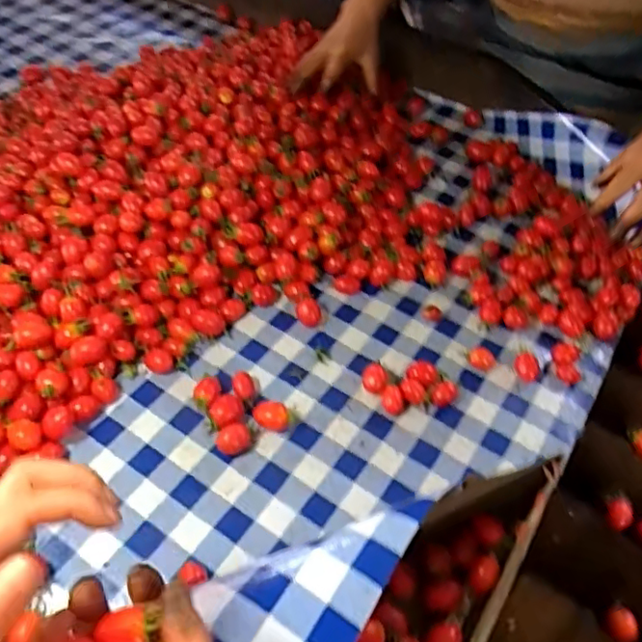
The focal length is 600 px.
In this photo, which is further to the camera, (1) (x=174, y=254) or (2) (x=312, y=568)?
(1) (x=174, y=254)

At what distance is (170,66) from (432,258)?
49.9 cm

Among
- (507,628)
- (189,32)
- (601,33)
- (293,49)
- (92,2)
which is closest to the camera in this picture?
(507,628)

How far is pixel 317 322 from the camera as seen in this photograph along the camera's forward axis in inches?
24.96

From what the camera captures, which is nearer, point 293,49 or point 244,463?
point 244,463

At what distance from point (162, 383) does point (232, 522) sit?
0.519 feet

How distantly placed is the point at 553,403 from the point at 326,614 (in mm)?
335

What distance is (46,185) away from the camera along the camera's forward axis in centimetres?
71.4

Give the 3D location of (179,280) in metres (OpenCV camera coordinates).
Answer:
(-0.147, -0.042, 0.624)

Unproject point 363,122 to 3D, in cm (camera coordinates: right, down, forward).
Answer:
(6.1, -28.1, 83.6)

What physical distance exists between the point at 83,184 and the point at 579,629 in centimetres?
67.6

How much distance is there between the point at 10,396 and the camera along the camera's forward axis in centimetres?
54.0

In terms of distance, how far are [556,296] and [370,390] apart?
10.49 inches

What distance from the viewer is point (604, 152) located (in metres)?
0.741

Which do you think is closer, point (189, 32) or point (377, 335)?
point (377, 335)

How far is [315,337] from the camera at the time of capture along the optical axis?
626 mm

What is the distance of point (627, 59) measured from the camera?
722mm

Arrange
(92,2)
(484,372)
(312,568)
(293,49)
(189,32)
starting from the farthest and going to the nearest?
(92,2), (189,32), (293,49), (484,372), (312,568)

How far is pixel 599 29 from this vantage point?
0.696m

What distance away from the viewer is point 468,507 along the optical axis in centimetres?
46.4

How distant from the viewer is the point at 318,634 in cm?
35.0

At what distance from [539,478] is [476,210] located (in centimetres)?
39.5

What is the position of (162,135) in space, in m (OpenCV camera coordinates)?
(-0.195, -0.229, 0.732)
